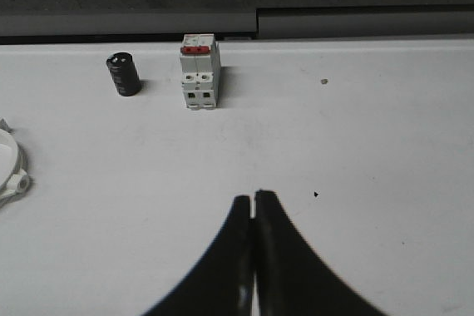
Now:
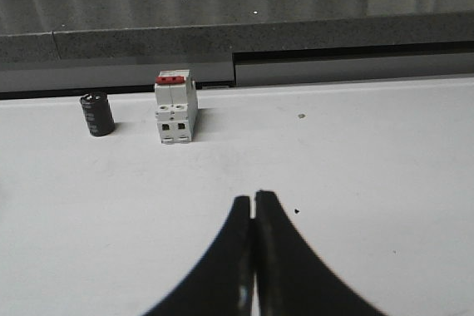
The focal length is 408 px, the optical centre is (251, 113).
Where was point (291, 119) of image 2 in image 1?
[314, 85]
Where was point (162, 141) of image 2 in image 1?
[188, 107]
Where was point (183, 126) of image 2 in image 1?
[208, 95]
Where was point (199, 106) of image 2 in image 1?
[222, 63]
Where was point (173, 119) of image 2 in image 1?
[198, 89]
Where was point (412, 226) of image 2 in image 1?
[422, 217]
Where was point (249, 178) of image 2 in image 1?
[271, 154]
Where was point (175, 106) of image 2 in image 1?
[201, 76]
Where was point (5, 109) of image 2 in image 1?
[30, 56]
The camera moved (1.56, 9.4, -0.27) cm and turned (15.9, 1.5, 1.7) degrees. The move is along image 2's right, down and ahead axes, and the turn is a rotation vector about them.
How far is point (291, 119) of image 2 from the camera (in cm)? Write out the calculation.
Same point in image 1: (314, 85)
Lens distortion: small
Without the rotation = (314, 85) rotated by (-15.9, -1.5, -1.7) degrees = (305, 198)
Disparity in y = 198 - 119 = 79 px
Pixels from centre = 198 - 113 = 85 px
Depth = (focal length × move down - pixels from centre × move ahead) / disparity = (408 × 9.4 - 85 × (-0.27)) / 79 = (3835.2 - (-22.95)) / 79 = 3858.15 / 79 = 48.8 cm
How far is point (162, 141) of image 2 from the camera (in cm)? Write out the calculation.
Same point in image 1: (188, 107)
Lens distortion: small
Without the rotation = (188, 107) rotated by (-15.9, -1.5, -1.7) degrees = (176, 225)
Disparity in y = 225 - 141 = 84 px
Pixels from centre = 225 - 113 = 112 px
Depth = (focal length × move down - pixels from centre × move ahead) / disparity = (408 × 9.4 - 112 × (-0.27)) / 84 = (3835.2 - (-30.24)) / 84 = 3865.44 / 84 = 46.0 cm
